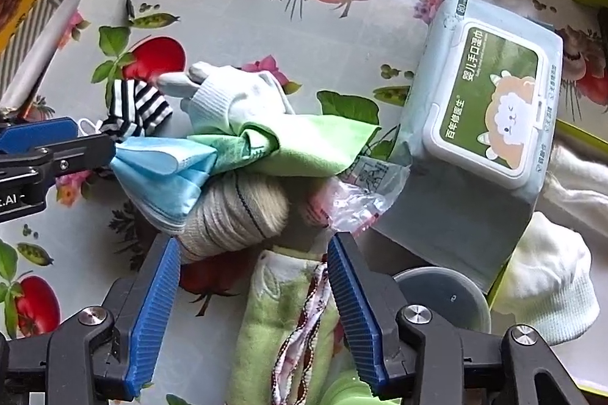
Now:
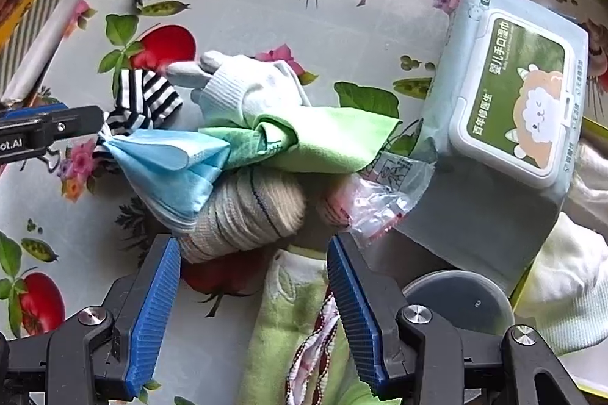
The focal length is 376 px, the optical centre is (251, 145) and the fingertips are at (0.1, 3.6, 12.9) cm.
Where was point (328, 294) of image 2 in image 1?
[310, 292]
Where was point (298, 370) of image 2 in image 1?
[283, 364]
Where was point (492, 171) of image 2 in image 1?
[465, 173]
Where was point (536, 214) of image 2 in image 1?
[509, 213]
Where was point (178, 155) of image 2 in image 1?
[167, 161]
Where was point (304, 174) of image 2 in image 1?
[287, 178]
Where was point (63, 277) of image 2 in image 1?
[58, 280]
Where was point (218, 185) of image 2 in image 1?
[206, 189]
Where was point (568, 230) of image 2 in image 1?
[544, 229]
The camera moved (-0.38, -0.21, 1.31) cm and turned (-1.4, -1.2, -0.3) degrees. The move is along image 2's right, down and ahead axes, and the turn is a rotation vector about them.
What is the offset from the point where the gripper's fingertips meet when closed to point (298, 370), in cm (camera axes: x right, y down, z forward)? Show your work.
Same point in image 1: (283, 364)
Lens distortion: too large to triangulate
Depth by eye ≈ 17.4 cm
Right of the camera ≈ 2.5 cm
Down from the camera ≈ 12.0 cm
Offset = (right, down, depth) − fingertips = (2.5, 12.0, 17.4) − (0.1, 3.6, 12.9) = (2.4, 8.4, 4.5) cm
Between the fingers? no
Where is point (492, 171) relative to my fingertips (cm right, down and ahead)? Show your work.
Same point in image 1: (465, 173)
Lens distortion: too large to triangulate
Depth by eye ≈ 15.4 cm
Right of the camera ≈ 11.7 cm
Down from the camera ≈ 1.3 cm
Offset = (right, down, depth) − fingertips = (11.7, 1.3, 15.4) − (0.1, 3.6, 12.9) = (11.6, -2.3, 2.5) cm
Between the fingers? no
